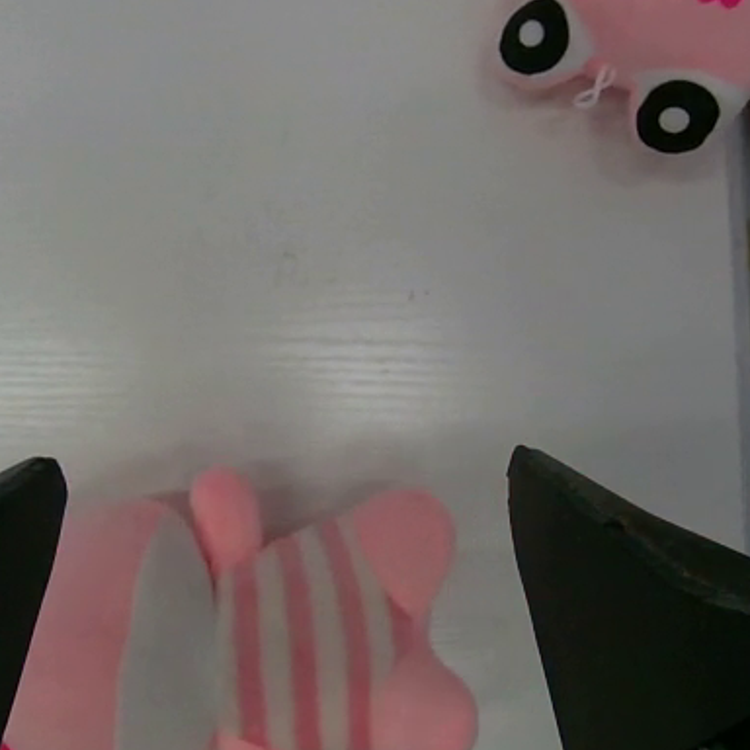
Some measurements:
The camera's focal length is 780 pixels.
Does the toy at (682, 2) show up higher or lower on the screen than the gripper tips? Higher
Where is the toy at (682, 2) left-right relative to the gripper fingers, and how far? Right 13.8 cm
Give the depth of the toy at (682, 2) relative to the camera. 27.1 cm
